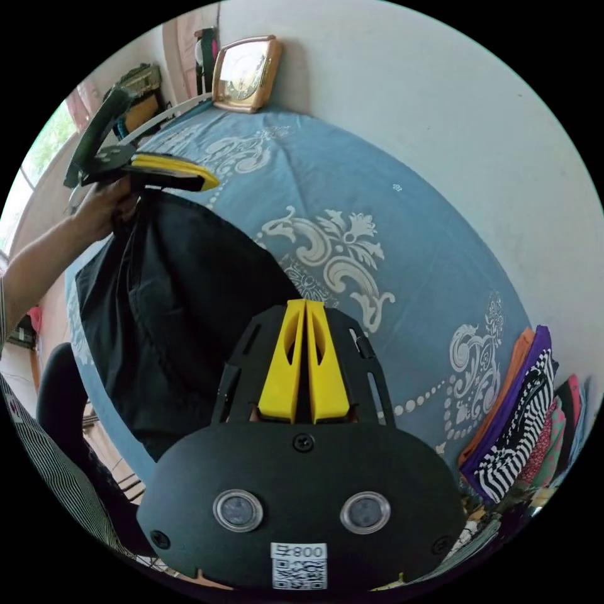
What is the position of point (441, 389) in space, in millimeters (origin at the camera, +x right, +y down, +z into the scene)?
(354, 209, 339)

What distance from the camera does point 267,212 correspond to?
1.367 ft

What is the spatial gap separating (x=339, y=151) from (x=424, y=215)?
0.387 m

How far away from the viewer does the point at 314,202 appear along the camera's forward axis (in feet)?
1.408

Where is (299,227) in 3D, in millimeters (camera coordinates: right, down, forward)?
(-12, -199, 410)

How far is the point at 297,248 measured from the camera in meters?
0.398

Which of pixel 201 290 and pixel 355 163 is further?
pixel 355 163

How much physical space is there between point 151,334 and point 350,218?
572mm

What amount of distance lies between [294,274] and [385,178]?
48.4cm

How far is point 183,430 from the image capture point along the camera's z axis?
0.898ft

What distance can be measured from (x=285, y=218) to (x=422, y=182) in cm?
57.5

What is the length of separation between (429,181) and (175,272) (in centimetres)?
93.0

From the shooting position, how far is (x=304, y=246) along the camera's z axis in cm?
40.0

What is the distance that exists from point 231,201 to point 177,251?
0.203 m

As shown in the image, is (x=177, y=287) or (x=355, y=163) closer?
(x=177, y=287)

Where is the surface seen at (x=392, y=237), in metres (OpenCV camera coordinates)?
(0.241, -0.190, 0.420)

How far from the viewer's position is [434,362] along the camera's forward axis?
1.165ft

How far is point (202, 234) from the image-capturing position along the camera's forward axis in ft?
1.224

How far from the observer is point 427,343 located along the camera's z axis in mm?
365

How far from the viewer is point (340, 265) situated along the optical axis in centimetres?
39.4

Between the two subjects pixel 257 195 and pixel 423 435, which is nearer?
pixel 423 435
